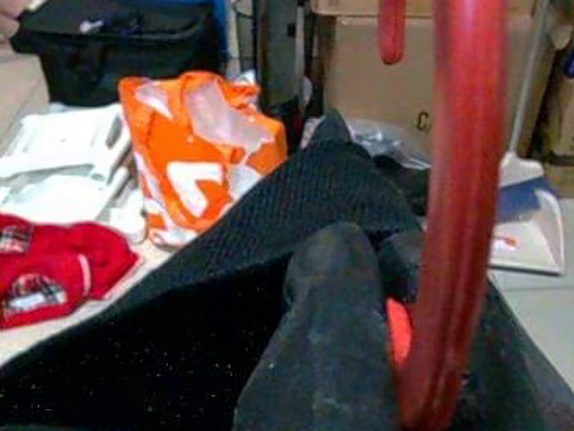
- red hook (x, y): x=447, y=91
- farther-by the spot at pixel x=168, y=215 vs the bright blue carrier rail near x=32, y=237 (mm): Not in the image.
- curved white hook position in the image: Not in frame.
